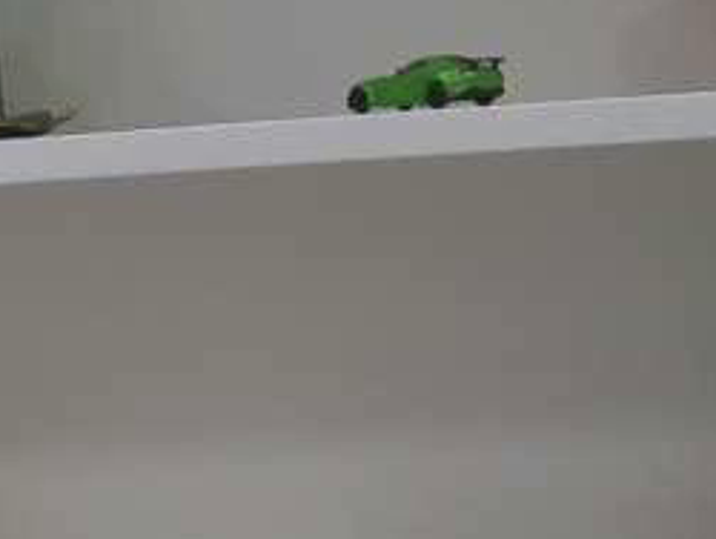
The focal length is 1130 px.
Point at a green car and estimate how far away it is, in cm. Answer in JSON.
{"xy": [439, 78], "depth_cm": 52.1}
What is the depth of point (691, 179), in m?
0.69
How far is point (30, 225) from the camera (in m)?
0.72
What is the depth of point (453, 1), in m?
0.67
